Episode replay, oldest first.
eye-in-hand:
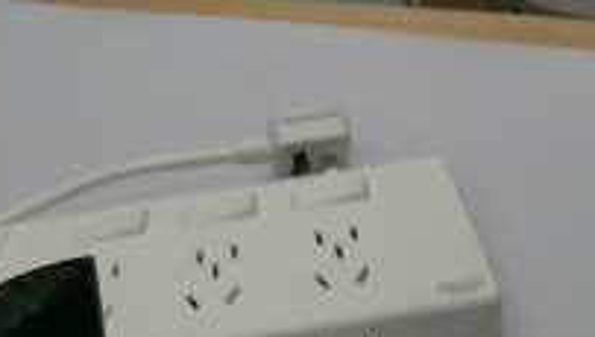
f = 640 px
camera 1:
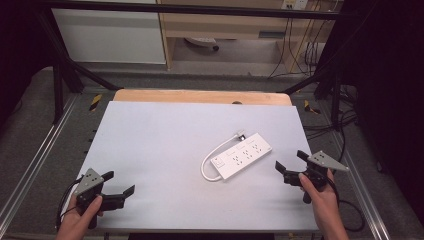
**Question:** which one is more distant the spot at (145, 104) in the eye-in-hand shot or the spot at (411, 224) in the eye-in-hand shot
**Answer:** Probably the spot at (145, 104) in the eye-in-hand shot.

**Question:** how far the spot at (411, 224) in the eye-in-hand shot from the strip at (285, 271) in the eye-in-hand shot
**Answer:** About 4.9 cm apart.

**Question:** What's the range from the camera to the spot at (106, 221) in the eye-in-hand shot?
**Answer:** Approximately 26.0 cm.

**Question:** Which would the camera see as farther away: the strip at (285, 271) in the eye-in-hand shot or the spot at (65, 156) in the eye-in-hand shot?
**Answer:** The spot at (65, 156) in the eye-in-hand shot is further away.

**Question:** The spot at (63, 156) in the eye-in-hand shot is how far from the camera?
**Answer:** 36.7 cm or so.

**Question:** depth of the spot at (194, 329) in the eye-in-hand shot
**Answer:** The depth is 20.3 cm.

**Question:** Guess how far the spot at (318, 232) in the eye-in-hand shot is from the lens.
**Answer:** Maybe 23.4 cm.

